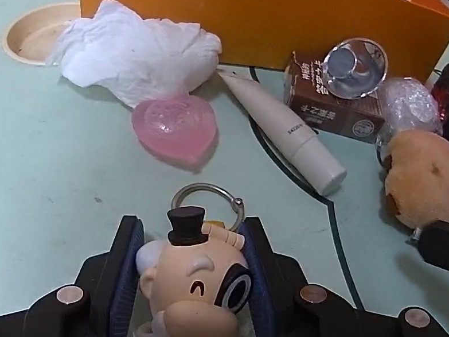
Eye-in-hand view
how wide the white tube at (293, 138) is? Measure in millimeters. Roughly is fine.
17 millimeters or so.

